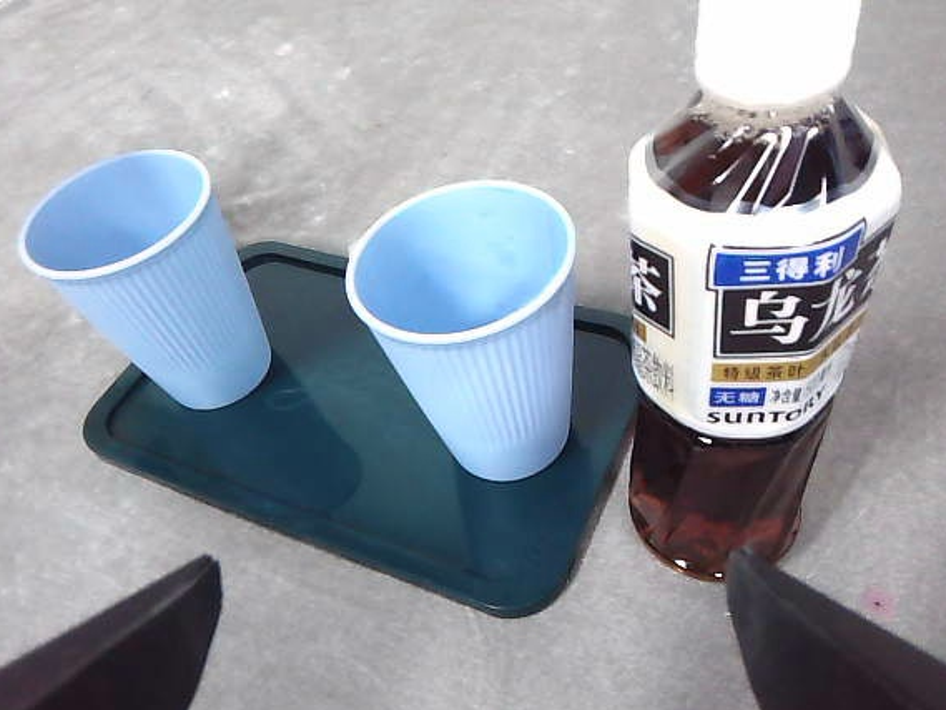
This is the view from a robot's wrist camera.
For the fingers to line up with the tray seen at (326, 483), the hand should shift 6.9 cm left.
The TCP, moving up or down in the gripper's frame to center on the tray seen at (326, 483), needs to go 9.1 cm down.
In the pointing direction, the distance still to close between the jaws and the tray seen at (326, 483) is 20.5 cm.
